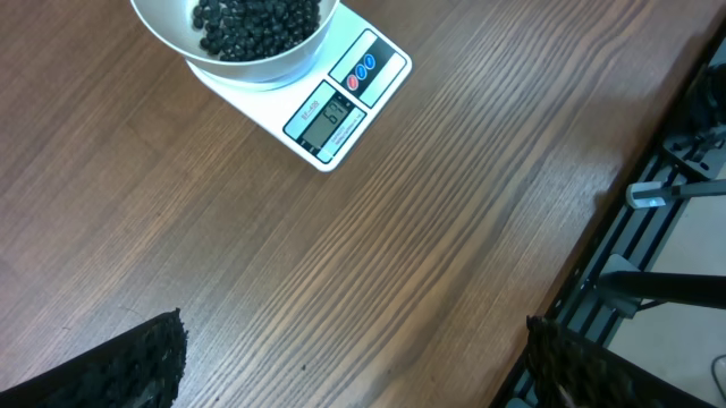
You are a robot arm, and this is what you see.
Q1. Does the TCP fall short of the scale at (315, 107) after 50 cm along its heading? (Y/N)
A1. N

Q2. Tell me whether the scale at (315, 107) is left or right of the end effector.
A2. The answer is left.

